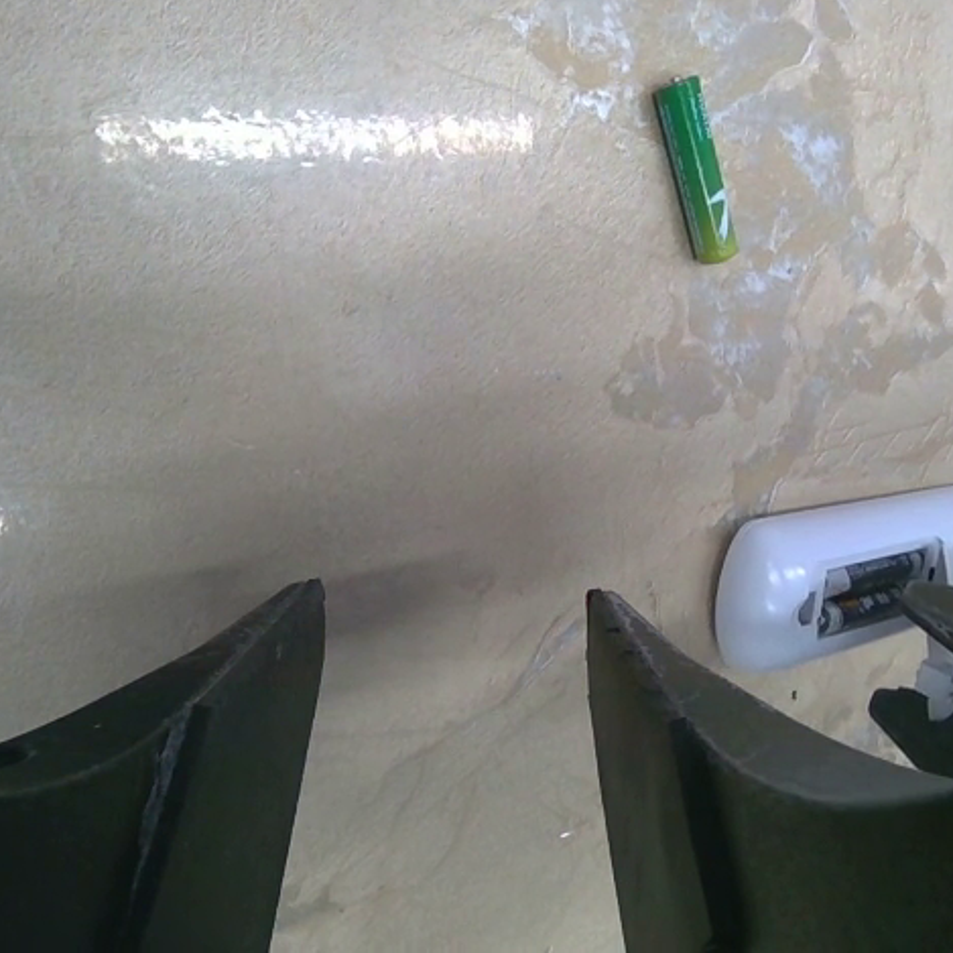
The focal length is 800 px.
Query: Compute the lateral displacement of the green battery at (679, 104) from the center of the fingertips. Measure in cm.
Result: 5.1 cm right
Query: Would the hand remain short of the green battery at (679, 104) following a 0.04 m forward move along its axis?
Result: Yep
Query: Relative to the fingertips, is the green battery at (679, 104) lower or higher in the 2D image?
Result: Higher
